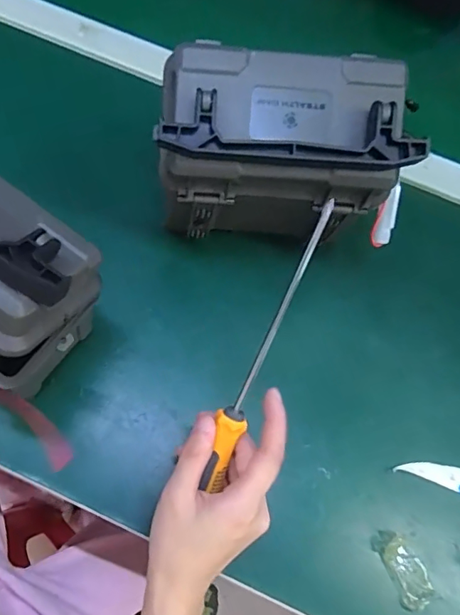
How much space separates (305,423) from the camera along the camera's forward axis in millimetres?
412

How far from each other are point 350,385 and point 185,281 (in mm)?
168

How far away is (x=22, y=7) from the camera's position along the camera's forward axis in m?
0.541

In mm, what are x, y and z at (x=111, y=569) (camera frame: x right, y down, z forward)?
(-133, 295, 510)

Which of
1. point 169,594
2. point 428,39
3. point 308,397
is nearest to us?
point 169,594

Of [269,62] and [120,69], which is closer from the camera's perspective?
[269,62]

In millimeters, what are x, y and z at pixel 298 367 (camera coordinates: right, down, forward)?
(55, 55, 432)

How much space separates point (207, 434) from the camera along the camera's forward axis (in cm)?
32.8

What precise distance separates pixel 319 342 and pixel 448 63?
0.456 metres

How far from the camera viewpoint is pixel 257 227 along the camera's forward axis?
45.3 cm

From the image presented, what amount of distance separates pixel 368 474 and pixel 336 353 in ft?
0.341

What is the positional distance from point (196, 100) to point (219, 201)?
7.3 cm

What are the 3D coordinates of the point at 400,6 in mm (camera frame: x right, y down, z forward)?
(192, -348, 666)

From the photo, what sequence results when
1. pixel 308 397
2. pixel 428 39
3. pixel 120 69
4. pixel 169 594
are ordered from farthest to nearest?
pixel 428 39, pixel 120 69, pixel 308 397, pixel 169 594

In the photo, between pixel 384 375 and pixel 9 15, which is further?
pixel 9 15

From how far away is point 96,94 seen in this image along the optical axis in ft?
1.780

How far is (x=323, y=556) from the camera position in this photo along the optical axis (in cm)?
37.4

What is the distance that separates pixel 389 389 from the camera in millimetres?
440

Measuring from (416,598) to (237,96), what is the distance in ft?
1.255

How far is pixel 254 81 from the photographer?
0.361 meters

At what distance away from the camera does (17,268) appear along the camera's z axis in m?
0.250

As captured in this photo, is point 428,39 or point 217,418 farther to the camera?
point 428,39

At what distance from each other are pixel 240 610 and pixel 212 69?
37.85 inches
